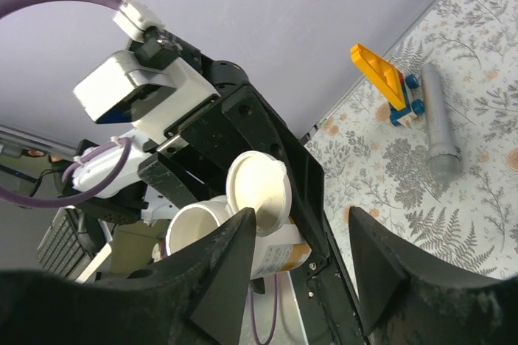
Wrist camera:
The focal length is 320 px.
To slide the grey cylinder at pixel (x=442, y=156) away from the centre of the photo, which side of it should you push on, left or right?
left

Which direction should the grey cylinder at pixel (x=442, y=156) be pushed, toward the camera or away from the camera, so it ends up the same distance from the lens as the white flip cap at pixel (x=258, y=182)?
toward the camera

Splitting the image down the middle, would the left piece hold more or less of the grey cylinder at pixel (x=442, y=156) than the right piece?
less

